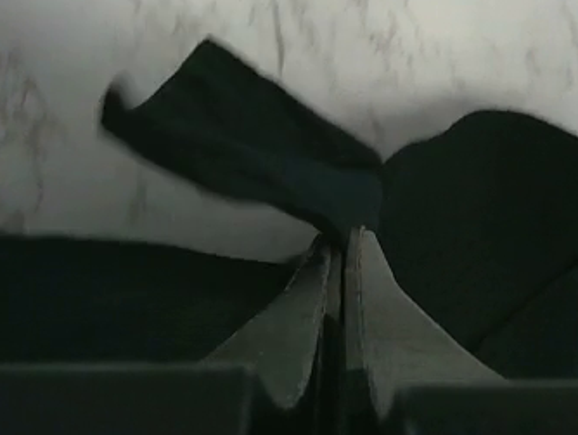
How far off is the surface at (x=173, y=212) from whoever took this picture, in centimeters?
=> 37.1cm
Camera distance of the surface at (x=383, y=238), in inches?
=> 18.0in
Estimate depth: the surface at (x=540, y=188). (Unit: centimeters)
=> 55.7cm
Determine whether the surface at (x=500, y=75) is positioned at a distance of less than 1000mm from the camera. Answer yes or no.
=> yes
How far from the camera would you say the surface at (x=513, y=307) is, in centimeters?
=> 55.2cm
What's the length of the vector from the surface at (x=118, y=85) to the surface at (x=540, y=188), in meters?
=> 0.368m
